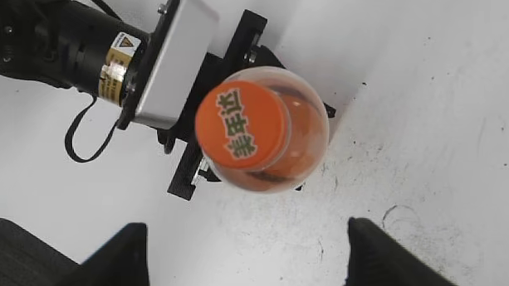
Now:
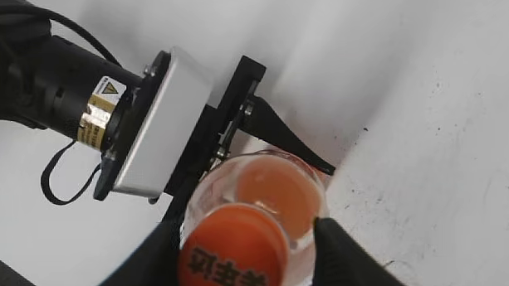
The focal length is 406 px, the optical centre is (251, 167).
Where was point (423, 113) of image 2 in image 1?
[417, 64]
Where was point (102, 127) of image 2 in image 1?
[120, 80]
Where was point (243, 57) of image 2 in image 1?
[245, 11]
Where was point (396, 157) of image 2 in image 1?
[394, 108]
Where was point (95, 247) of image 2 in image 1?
[116, 211]
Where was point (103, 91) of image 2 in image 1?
[120, 45]
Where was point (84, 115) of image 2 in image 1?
[104, 67]
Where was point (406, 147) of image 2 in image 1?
[403, 98]
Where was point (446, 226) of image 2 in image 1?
[444, 170]
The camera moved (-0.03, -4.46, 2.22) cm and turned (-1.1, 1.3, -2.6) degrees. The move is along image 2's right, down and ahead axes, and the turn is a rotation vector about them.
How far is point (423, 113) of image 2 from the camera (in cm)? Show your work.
Match in image 1: (417, 64)
Lens distortion: small
Without the rotation = (417, 64) rotated by (1.1, -1.3, 2.6) degrees = (412, 64)
Disparity in y = 64 - 113 = -49 px
Pixels from centre = 64 - 167 = -103 px
Depth = (focal length · move down - pixels from centre · move ahead) / disparity = (406 · (-4.46) - (-103) · 2.22) / (-49) = (-1810.76 - (-228.66)) / (-49) = -1582.1 / (-49) = 32.3 cm
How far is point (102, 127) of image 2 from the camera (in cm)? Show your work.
Match in image 1: (120, 80)
Lens distortion: small
Without the rotation = (120, 80) rotated by (1.1, -1.3, 2.6) degrees = (113, 65)
Disparity in y = 65 - 127 = -62 px
Pixels from centre = 65 - 167 = -102 px
Depth = (focal length · move down - pixels from centre · move ahead) / disparity = (406 · (-4.46) - (-102) · 2.22) / (-62) = (-1810.76 - (-226.44)) / (-62) = -1584.32 / (-62) = 25.6 cm
